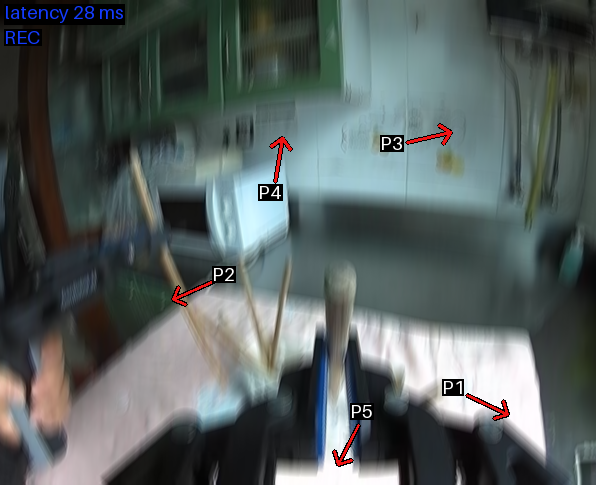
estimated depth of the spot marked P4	1147 mm
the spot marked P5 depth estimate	323 mm
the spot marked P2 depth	923 mm
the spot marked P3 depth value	878 mm
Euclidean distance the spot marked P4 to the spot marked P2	706 mm
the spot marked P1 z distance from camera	335 mm
